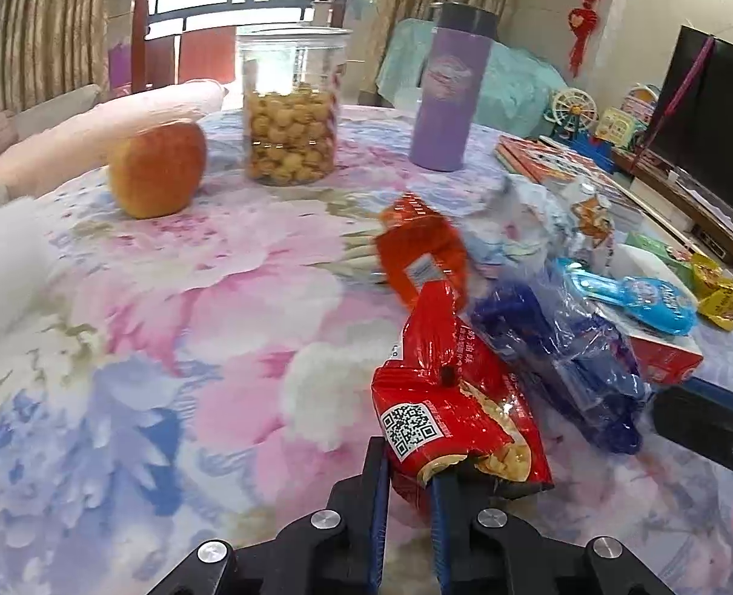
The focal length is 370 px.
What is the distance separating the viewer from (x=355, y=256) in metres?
0.243

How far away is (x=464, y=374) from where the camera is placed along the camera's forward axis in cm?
12.3

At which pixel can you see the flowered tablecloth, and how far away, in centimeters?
[172,362], 17.0 centimeters

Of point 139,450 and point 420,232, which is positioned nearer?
point 139,450

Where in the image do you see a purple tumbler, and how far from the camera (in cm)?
(447, 102), 34.3 cm

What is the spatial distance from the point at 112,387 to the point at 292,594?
157mm

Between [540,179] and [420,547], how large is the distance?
0.367 metres

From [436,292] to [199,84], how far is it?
1997mm

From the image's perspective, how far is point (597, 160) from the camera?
4.501 feet

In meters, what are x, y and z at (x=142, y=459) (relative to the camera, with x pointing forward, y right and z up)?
(0.130, -0.099, -0.064)

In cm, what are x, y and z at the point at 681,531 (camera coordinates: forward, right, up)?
(10.9, 15.6, -11.0)

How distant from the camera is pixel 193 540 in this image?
10.8cm

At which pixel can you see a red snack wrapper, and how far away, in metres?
(449, 398), 0.113 metres

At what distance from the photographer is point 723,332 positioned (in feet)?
0.768

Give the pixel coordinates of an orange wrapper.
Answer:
(423, 253)

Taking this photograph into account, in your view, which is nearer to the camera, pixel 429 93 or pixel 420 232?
pixel 420 232

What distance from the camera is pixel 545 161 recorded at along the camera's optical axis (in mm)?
419

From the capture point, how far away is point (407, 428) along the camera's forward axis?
0.106 meters

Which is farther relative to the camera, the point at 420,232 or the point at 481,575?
the point at 420,232

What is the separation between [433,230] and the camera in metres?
0.182

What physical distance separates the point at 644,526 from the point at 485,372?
0.117m

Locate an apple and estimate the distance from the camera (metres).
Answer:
(157, 169), 0.257 metres
